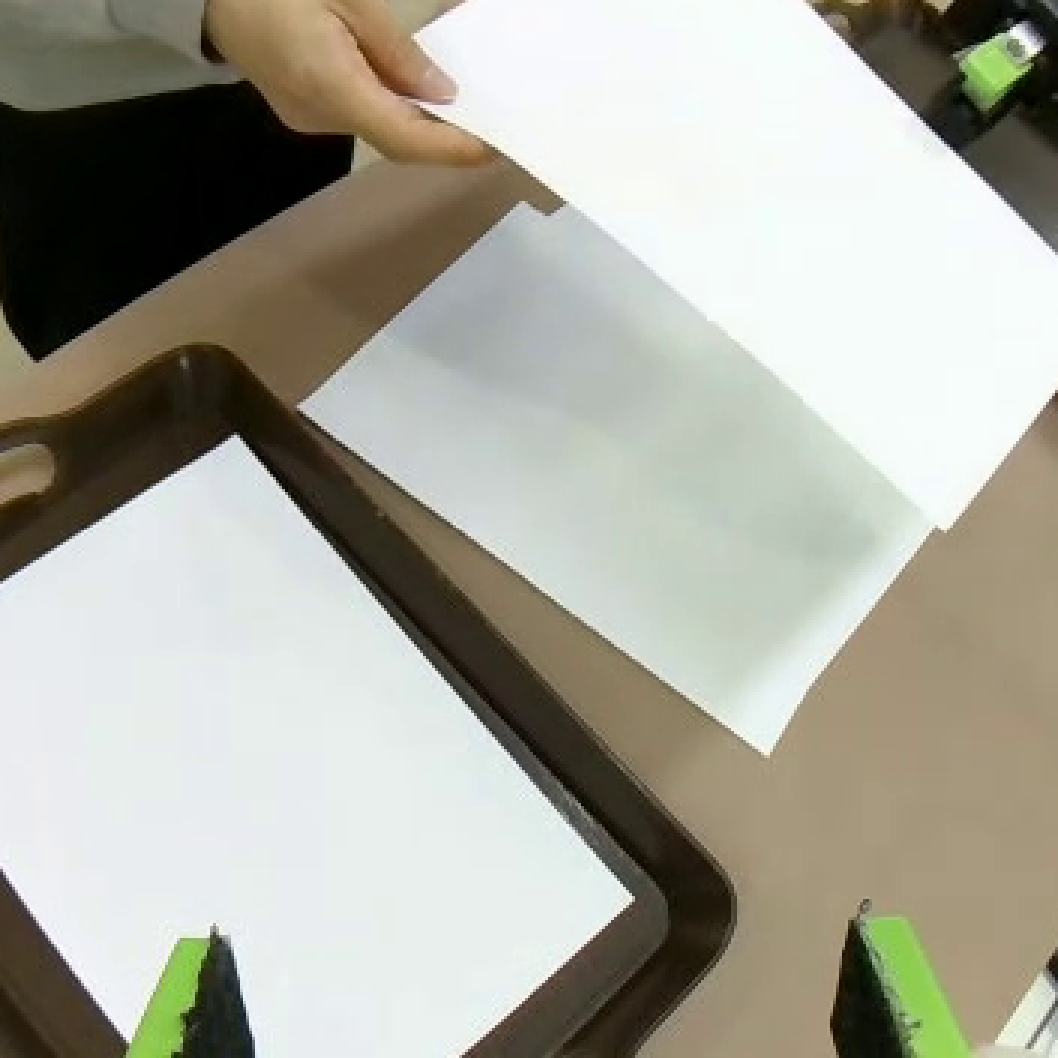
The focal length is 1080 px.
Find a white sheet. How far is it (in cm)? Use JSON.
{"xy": [552, 400], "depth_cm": 57.5}
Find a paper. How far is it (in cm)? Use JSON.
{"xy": [187, 729], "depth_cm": 46.4}
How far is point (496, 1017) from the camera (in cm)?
44.5
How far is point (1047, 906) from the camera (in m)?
0.52
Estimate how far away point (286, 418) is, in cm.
50.8
